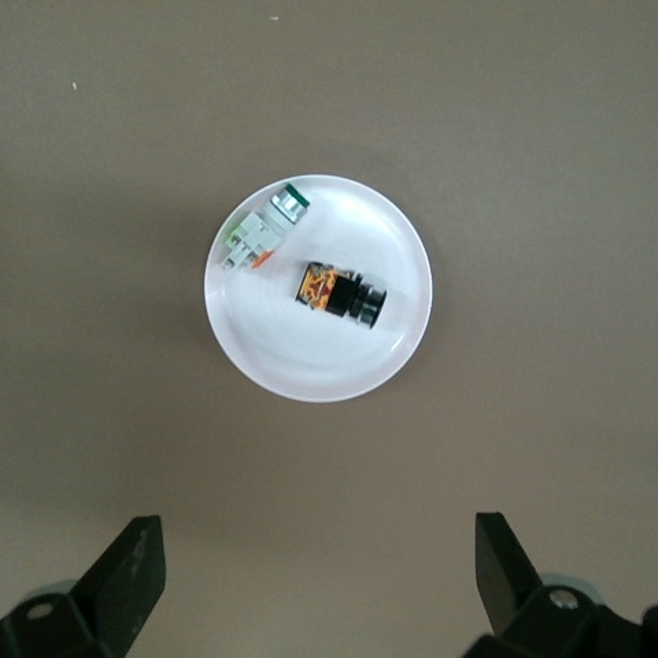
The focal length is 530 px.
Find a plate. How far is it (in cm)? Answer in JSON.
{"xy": [310, 355], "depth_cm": 45.6}
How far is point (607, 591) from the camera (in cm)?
49.8
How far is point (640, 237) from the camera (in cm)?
42.9
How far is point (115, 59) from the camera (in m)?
0.411
